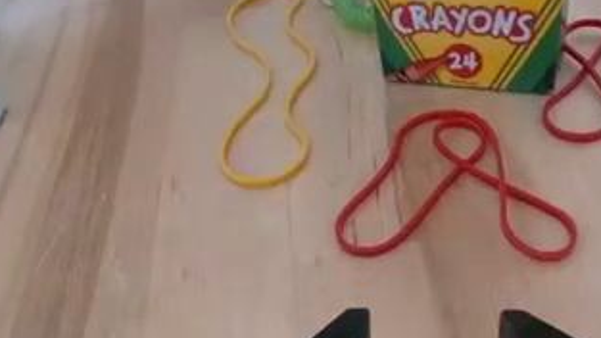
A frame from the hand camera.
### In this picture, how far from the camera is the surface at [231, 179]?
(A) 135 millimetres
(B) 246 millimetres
B

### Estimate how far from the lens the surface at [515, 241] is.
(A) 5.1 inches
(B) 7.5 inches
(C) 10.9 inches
B

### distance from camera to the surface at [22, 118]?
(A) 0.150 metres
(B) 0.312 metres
B

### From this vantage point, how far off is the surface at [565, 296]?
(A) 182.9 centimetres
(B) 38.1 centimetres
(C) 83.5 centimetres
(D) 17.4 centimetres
D

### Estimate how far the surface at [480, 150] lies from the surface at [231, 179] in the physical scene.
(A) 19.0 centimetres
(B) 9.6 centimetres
B

